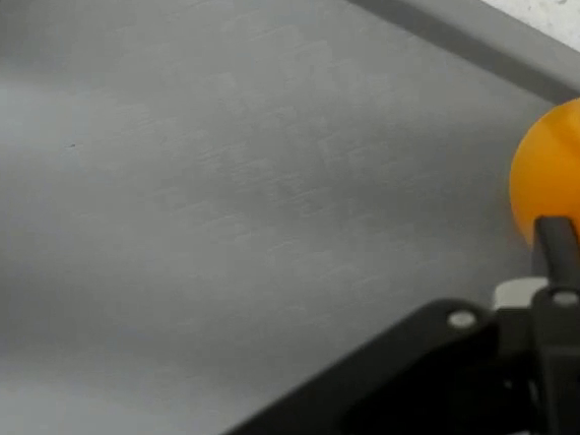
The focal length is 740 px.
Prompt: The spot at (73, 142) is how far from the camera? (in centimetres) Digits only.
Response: 27.9

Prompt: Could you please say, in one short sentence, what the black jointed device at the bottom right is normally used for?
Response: It is a gripper, normally used for grasping and moving objects.

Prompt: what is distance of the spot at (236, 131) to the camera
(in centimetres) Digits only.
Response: 27.1

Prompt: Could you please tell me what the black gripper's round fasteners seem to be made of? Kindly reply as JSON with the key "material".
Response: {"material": "metal"}

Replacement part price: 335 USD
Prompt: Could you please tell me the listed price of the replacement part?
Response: 335 USD

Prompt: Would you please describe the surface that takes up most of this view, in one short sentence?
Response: It is a smooth, plain grey surface with faint scuff marks and a straight raised edge.

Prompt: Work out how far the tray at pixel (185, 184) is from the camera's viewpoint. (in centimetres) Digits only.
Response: 28.0

